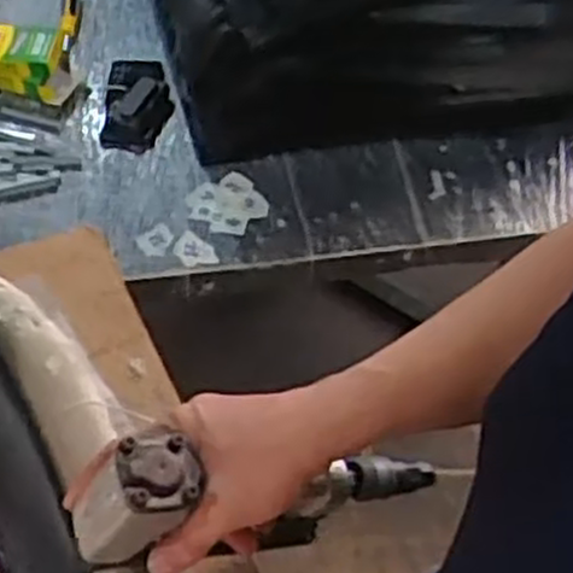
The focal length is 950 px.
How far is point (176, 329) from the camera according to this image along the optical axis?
1842 millimetres

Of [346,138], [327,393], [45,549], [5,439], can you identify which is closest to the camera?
[327,393]

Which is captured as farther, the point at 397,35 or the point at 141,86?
the point at 141,86

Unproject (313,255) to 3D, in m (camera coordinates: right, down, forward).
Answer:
(0.034, -0.041, 1.224)

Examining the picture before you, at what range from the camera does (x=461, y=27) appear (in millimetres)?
1138

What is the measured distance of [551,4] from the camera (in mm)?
1148

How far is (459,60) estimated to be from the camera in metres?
1.175

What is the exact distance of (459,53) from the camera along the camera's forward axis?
116.5cm

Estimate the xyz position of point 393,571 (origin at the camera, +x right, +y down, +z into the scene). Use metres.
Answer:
(0.154, 0.411, 1.438)

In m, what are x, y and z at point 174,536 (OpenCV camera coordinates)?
(-0.066, 0.146, 0.570)

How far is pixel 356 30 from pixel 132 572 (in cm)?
69.6

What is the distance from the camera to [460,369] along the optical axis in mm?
554

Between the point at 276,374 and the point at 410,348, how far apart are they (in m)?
1.411

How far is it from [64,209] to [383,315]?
2.819 feet

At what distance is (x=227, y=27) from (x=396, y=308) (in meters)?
0.958

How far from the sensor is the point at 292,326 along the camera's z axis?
74.27 inches

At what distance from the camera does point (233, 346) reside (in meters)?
1.890

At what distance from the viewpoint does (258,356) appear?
75.30 inches

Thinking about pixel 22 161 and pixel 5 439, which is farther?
pixel 22 161

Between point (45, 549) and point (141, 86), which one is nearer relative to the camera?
point (45, 549)

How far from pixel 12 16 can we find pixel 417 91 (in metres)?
0.647

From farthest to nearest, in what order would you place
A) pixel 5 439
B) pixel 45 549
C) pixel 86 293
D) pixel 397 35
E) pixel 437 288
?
pixel 437 288 > pixel 397 35 > pixel 86 293 > pixel 5 439 > pixel 45 549

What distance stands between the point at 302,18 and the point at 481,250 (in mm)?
407
